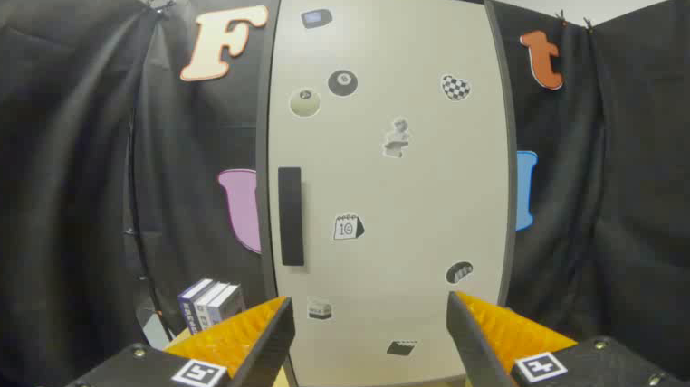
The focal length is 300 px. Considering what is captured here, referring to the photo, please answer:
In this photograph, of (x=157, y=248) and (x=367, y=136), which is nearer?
(x=367, y=136)

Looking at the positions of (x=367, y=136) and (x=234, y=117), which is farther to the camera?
(x=234, y=117)

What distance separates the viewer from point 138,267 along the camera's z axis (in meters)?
0.833

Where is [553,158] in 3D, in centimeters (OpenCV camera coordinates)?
(77.1, -14.4, 90.0)

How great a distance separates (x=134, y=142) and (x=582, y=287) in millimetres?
1917

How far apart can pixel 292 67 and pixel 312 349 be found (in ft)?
1.694

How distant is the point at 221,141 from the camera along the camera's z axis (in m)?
0.863

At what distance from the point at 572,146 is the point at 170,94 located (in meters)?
1.494

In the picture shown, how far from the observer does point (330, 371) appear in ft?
1.454

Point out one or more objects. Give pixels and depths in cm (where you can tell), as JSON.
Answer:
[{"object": "black cloth wall", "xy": [56, 191]}, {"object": "tall pale cabinet", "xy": [388, 191], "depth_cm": 41.5}, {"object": "checkered heart sticker", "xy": [455, 87], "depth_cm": 40.6}, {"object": "black eight ball sticker", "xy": [343, 82], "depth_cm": 40.2}, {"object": "calendar sticker", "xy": [346, 228], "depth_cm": 41.7}, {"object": "dark vertical bar handle", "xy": [290, 217], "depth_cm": 40.1}]

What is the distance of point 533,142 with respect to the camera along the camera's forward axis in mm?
888

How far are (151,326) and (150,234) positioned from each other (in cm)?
43.5

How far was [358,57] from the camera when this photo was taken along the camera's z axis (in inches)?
15.76

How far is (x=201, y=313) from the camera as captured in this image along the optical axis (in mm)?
591

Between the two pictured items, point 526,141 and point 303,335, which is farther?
point 526,141

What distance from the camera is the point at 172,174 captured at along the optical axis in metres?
0.861

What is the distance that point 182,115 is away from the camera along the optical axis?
2.787 ft

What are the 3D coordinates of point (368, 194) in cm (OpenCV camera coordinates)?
(3.3, 0.2, 41.5)
